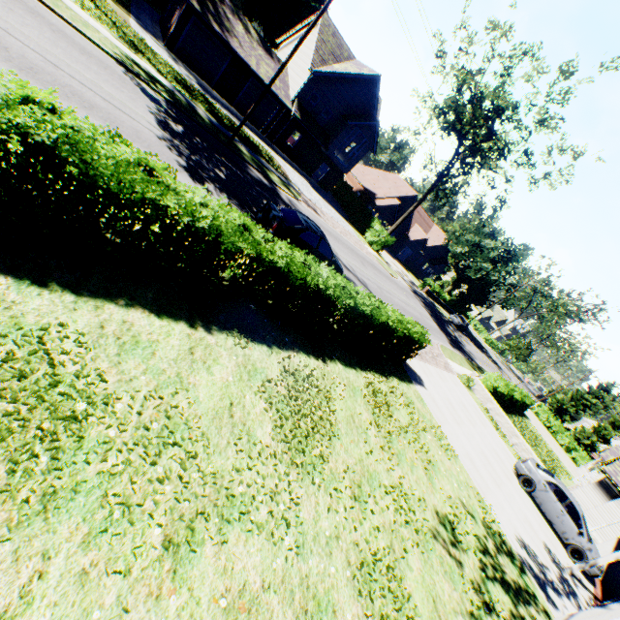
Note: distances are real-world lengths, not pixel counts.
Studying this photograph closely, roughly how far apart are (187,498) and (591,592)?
746 inches

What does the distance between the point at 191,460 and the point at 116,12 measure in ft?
88.5

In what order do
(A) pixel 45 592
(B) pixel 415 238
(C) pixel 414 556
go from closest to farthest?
(A) pixel 45 592
(C) pixel 414 556
(B) pixel 415 238

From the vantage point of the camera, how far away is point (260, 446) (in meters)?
5.56

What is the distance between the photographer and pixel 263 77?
1029 inches

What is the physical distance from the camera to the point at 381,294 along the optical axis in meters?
21.9

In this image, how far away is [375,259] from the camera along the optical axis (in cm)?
3062

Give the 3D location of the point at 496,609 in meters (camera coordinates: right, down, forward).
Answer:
(4.52, 7.27, 7.51)

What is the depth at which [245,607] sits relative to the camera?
3.80 metres

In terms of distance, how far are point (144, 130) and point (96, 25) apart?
8628 millimetres

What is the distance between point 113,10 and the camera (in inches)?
731

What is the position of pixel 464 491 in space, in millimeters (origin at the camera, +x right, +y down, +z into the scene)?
(5273, 6198, 10578)

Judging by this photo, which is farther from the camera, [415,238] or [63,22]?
[415,238]

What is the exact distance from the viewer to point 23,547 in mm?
2852

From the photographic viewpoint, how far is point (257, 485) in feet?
16.4

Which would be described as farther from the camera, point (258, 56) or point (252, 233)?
point (258, 56)

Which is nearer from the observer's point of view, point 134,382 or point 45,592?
point 45,592

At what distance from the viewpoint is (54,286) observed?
471 centimetres

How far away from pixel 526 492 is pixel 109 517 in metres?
19.6

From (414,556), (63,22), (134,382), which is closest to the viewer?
(134,382)

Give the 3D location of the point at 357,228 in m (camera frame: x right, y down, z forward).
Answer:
(5.66, -9.66, 36.59)

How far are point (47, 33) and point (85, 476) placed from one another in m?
14.3

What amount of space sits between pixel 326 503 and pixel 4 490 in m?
4.72
